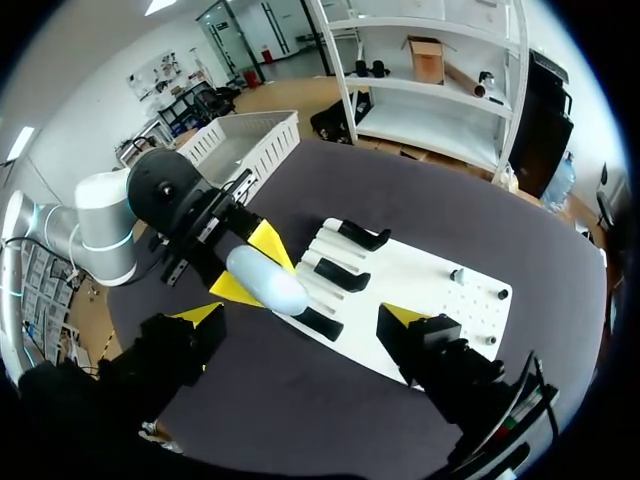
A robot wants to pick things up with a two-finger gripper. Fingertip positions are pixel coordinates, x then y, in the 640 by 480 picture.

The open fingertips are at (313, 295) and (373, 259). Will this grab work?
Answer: No

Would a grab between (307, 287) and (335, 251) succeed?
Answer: No

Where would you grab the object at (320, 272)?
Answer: [[311, 269], [377, 289]]

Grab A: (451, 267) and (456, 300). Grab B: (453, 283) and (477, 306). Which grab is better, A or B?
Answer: A

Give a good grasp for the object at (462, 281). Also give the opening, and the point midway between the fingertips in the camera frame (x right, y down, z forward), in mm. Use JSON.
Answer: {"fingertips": [[446, 275], [464, 288]], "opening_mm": 29, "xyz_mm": [176, 58, 203]}

